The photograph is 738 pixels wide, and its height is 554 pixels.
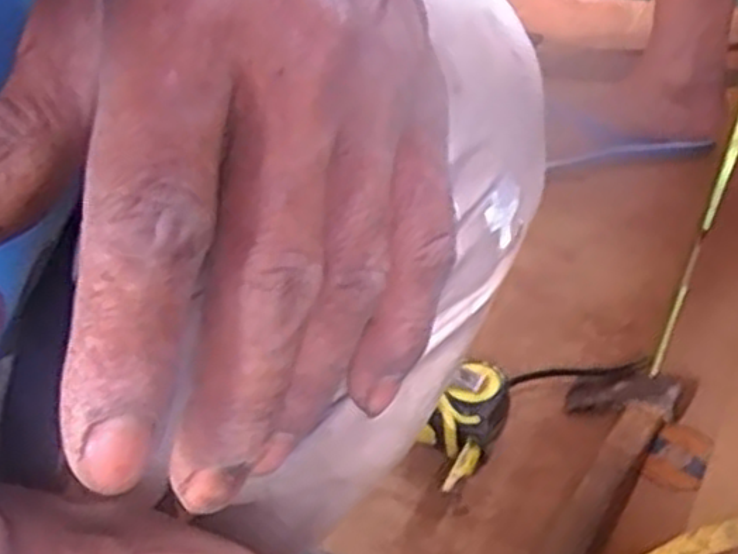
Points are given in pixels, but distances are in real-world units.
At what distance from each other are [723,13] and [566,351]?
41.1 cm

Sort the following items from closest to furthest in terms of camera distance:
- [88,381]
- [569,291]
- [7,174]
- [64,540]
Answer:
[88,381] → [7,174] → [64,540] → [569,291]

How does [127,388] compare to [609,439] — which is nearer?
[127,388]

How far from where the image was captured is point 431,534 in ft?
2.119

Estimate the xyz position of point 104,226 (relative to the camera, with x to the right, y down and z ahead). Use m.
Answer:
(-0.045, -0.009, 0.160)

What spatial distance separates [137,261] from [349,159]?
5.2 centimetres

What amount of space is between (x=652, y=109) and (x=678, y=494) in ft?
1.574

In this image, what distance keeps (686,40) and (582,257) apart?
0.856ft

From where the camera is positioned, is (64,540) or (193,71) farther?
(64,540)

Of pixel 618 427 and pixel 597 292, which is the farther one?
pixel 597 292

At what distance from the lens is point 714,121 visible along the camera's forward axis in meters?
0.982

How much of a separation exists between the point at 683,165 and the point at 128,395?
3.031 feet

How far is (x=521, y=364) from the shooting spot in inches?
30.61

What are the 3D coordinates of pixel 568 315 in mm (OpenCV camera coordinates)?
(182, 35, 819)

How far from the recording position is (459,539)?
0.640 meters

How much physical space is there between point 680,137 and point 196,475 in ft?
2.946

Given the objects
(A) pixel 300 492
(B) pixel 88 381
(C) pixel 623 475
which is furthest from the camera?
(C) pixel 623 475

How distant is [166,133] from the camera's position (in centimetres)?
16.2

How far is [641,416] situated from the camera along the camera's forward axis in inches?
27.06

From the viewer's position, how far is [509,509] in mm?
661

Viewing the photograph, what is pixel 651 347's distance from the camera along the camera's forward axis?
763mm

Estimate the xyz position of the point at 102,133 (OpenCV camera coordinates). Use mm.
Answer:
(-47, -25, 164)

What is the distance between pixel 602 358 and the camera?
76.9 centimetres
